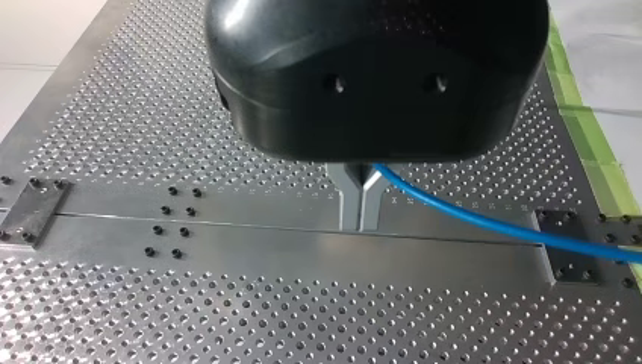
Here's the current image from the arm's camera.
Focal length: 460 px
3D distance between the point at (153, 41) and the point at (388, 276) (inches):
23.0
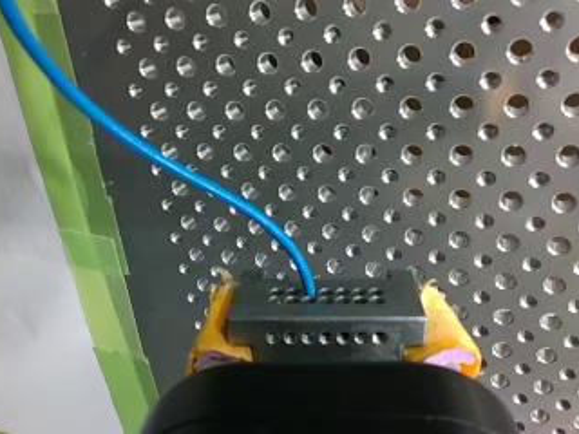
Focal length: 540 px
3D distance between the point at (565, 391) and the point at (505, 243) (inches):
3.4
